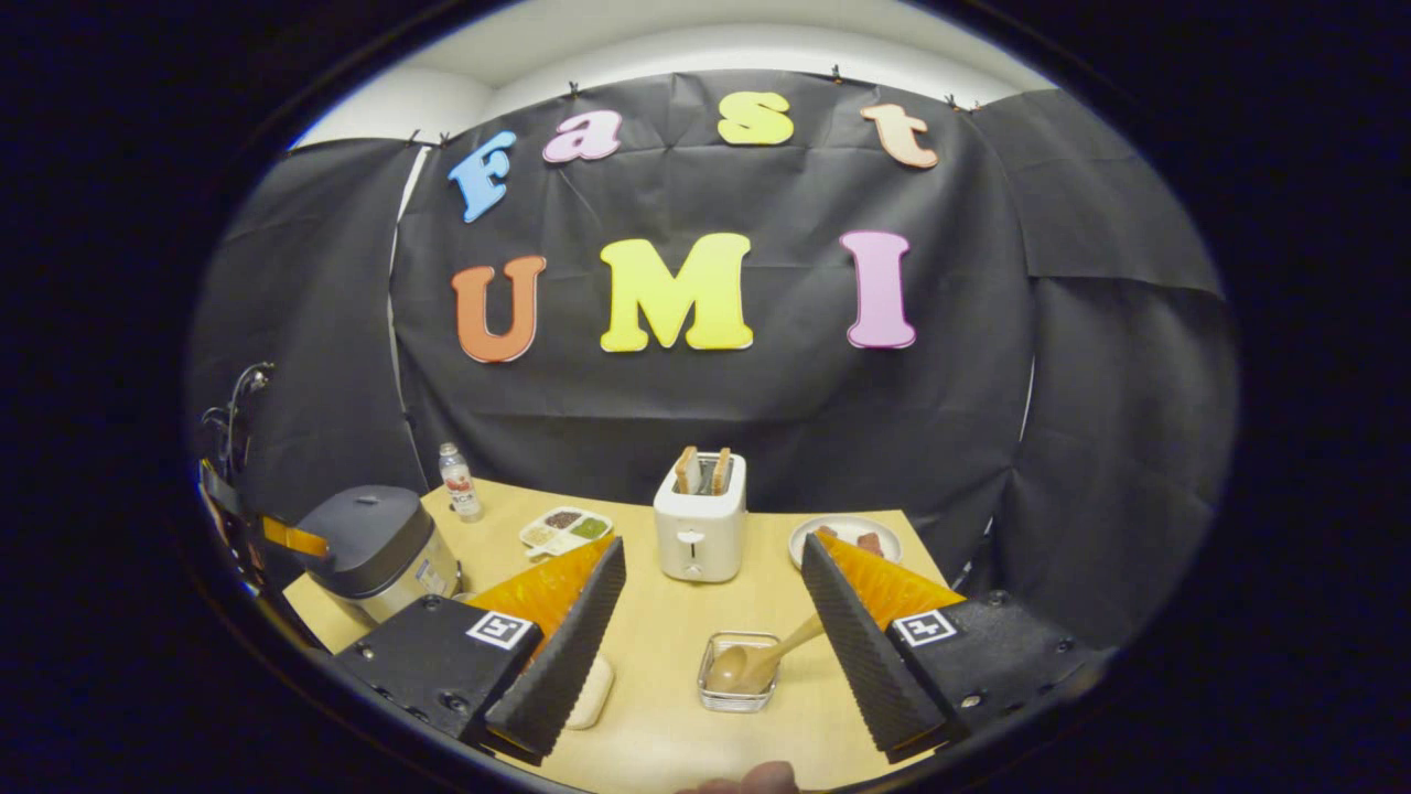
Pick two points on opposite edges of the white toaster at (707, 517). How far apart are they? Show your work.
Physical span ≈ 12.5 cm
Edges: (655, 517), (743, 517)
Span in pixels = 743 − 655 = 88 px
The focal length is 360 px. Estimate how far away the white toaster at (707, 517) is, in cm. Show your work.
Depth = focal length × physical span / span in pixels = 360 × 12.5 / 88 = 51.1 cm
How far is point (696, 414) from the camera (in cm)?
83.9
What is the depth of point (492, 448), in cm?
85.9
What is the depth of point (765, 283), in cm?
77.9
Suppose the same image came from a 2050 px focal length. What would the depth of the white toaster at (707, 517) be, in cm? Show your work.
Depth = focal length × physical span / span in pixels = 2050 × 12.5 / 88 = 291.2 cm
